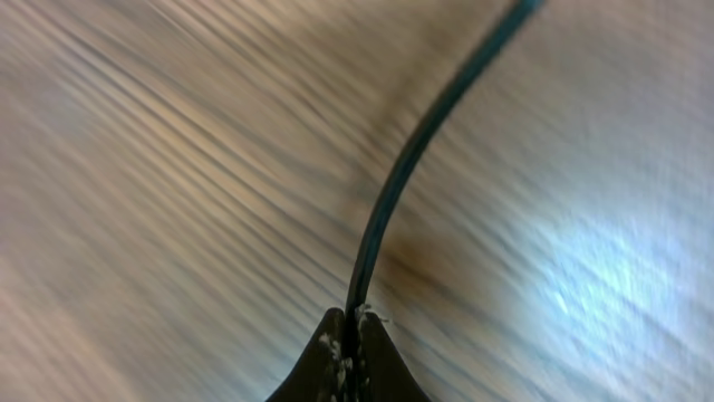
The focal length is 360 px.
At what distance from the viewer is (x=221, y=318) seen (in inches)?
5.32

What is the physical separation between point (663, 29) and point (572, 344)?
95 millimetres

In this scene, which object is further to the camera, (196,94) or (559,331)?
(196,94)

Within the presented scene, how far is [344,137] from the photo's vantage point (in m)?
0.123

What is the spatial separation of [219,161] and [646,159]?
0.138 m

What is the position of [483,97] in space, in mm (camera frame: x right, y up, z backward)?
(39, 33, -113)

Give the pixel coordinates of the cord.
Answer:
[407, 168]

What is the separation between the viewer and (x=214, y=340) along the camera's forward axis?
0.446 feet

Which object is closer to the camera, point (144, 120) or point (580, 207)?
point (580, 207)

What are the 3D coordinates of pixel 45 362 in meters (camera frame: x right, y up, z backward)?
(-0.134, -0.069, -0.154)

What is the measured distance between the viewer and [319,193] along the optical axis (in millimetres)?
126

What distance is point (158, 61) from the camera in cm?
13.9

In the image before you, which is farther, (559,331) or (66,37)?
(66,37)

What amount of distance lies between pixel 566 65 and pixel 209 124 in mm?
122

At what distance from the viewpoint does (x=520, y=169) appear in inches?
4.37

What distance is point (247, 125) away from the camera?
0.431 feet

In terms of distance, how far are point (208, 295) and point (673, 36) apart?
6.74 inches

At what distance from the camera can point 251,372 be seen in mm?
132
